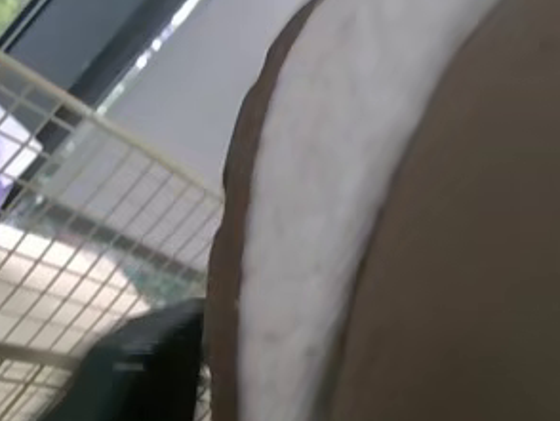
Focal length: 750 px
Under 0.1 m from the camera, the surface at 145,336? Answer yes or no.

yes

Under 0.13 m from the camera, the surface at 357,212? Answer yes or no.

yes

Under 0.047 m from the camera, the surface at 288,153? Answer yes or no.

no

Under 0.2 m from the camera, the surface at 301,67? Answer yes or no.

yes

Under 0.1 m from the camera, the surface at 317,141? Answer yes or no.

yes

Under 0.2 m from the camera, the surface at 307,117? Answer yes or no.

yes

